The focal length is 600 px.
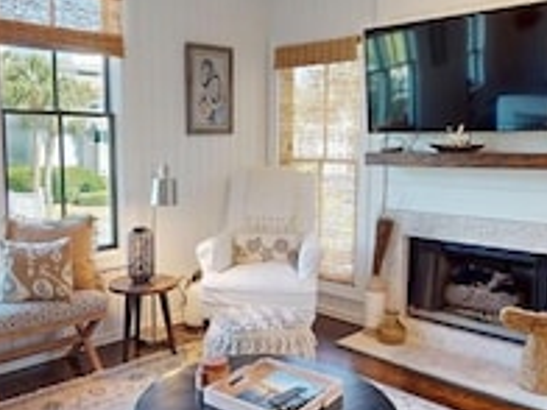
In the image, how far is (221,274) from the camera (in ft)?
12.3

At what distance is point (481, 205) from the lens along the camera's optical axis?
368 cm

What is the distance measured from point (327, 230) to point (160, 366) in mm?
1699

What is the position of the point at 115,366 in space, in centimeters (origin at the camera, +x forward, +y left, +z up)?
(340, 92, -92)

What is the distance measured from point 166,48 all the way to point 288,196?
4.27 ft

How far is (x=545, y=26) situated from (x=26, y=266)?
293 centimetres

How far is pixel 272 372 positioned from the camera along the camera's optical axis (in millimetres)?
2247

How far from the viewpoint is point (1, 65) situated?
10.7 ft

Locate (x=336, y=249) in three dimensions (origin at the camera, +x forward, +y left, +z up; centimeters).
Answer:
(453, -44, -33)

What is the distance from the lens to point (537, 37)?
125 inches

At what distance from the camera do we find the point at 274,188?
4276 mm

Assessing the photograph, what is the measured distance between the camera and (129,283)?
3472 mm

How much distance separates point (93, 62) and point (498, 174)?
2.53 m

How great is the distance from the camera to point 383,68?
382cm

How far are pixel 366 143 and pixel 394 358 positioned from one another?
1.44 meters

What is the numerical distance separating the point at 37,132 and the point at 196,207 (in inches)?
49.3

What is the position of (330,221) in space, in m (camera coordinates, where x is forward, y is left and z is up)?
(4.52, -0.40, -0.12)

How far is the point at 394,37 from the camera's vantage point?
3711mm
